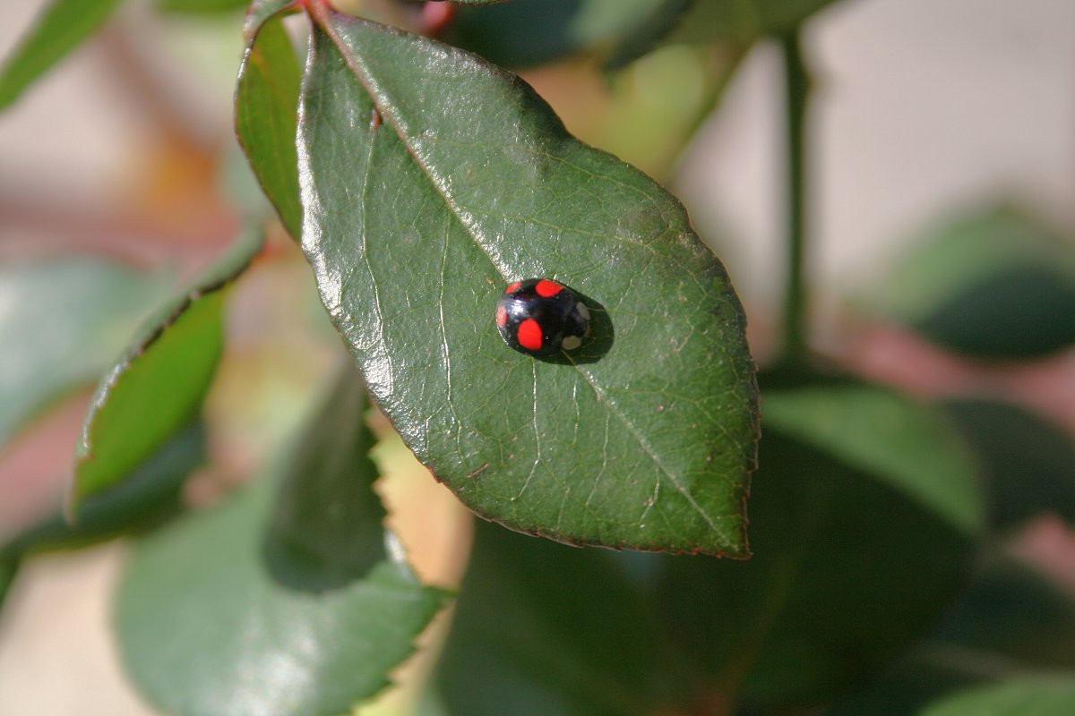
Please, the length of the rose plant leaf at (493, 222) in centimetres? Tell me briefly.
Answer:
I'd put the rose plant leaf at (493, 222) at 4.4 cm.
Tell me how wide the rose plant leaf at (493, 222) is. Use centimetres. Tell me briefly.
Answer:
Around 2.4 cm across.
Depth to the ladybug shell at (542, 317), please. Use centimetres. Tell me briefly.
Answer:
Approximately 10.1 cm.
